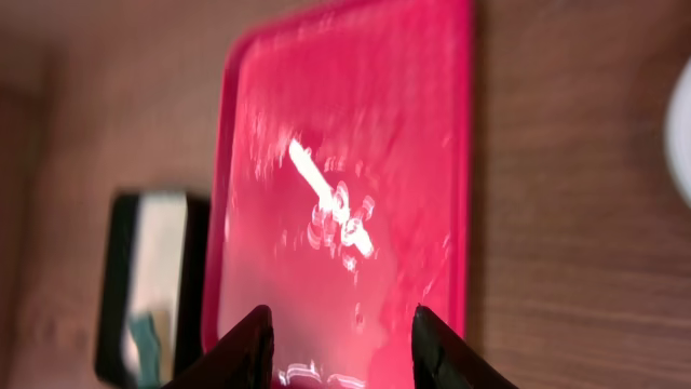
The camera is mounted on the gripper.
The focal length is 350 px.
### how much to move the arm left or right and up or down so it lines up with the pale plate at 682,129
Right: 210mm and up: 18mm

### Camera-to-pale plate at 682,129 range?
216mm

